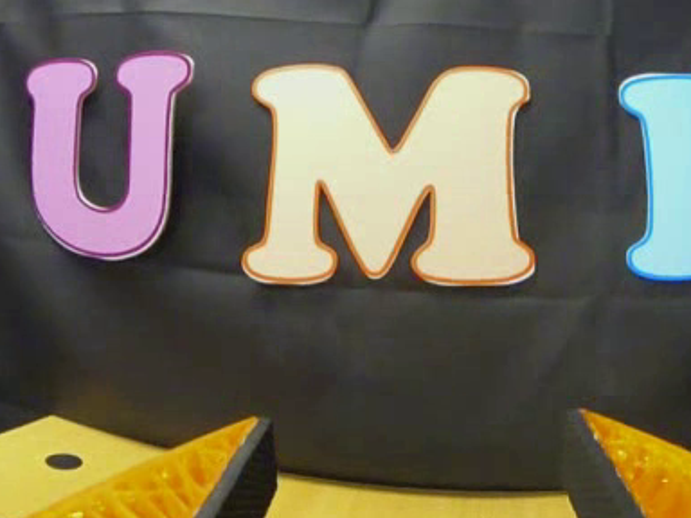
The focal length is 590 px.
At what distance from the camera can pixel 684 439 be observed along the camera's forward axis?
67.6 centimetres

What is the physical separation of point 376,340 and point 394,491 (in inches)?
10.34

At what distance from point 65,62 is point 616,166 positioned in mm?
811

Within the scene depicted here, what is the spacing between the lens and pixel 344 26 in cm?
70.5

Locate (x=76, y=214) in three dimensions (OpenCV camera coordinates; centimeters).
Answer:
(-38.7, -5.6, 76.1)

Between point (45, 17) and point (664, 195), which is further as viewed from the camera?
point (45, 17)

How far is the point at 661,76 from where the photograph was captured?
0.647 m

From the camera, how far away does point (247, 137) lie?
72.1 centimetres

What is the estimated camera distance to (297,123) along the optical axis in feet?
2.330

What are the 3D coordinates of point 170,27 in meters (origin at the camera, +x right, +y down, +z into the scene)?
(-0.263, -0.360, 0.736)

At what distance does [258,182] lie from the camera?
2.364 feet

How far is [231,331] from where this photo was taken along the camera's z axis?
0.742 m

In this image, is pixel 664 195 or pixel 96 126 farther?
pixel 96 126

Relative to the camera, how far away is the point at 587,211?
672 millimetres

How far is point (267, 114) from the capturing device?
717 millimetres

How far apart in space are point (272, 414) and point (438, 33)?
61.6cm

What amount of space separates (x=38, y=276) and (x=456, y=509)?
69.3 centimetres

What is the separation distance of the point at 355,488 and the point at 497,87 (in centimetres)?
64.9

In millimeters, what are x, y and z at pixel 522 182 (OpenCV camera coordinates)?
(220, -105, 683)

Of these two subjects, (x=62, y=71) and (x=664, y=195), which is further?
(x=62, y=71)

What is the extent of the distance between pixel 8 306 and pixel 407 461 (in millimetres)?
652
